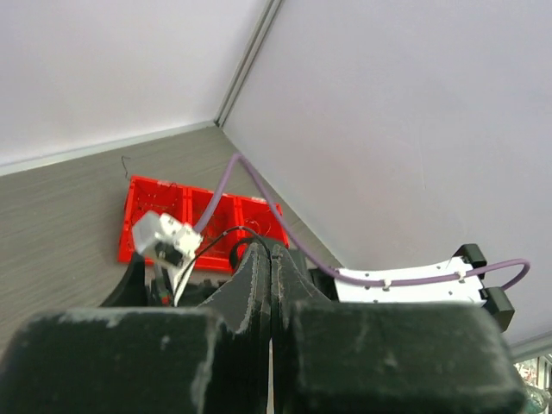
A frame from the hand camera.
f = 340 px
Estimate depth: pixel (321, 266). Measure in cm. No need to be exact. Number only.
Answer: 41
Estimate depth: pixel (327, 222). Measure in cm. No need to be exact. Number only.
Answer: 101
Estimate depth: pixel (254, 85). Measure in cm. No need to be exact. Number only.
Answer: 101
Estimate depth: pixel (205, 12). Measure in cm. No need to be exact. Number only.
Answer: 75
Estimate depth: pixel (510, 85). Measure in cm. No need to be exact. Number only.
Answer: 64
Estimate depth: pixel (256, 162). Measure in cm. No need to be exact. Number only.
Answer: 109
